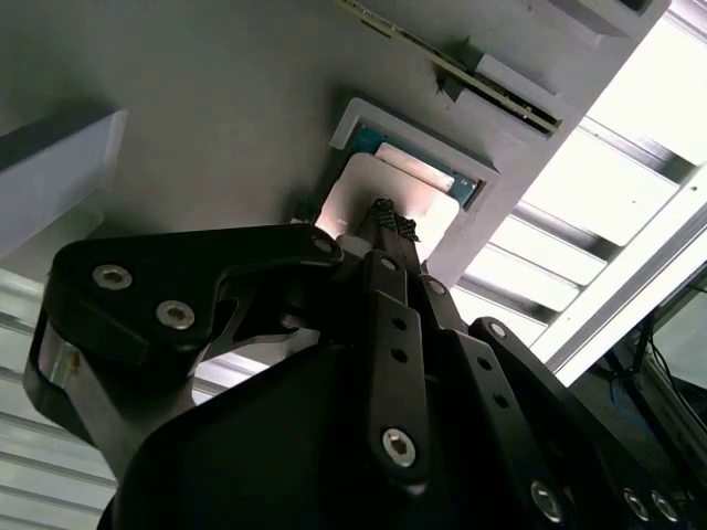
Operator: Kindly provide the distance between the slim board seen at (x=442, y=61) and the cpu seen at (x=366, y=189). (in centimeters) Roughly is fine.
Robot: 5
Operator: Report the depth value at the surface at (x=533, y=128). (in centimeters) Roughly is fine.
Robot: 13
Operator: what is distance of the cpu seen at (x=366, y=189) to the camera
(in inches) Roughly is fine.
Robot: 6
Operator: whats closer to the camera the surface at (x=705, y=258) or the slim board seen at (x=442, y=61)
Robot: slim board seen at (x=442, y=61)
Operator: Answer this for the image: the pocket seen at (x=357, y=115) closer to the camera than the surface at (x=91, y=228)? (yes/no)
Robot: Yes
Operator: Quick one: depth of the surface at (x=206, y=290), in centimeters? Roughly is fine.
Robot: 8
